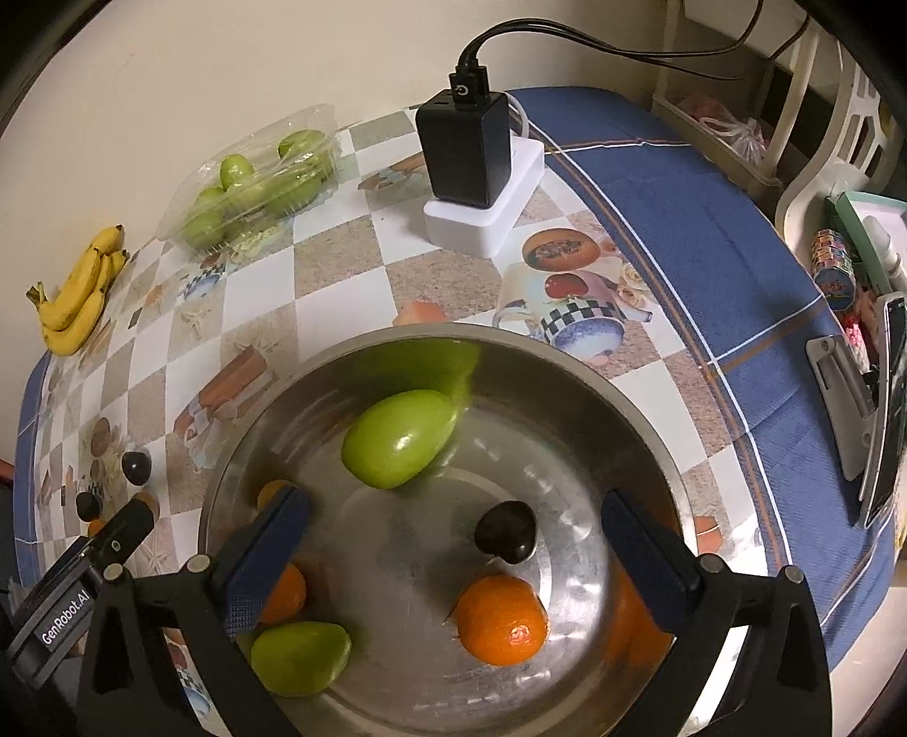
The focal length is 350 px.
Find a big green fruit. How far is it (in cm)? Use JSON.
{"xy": [398, 436], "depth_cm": 14.1}
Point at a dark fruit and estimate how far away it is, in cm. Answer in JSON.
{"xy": [505, 530], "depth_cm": 13.1}
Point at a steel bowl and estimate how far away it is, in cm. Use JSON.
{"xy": [546, 433], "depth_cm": 15.8}
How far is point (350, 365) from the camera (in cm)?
15.9
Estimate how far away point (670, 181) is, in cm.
22.2
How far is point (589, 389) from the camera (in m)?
0.137
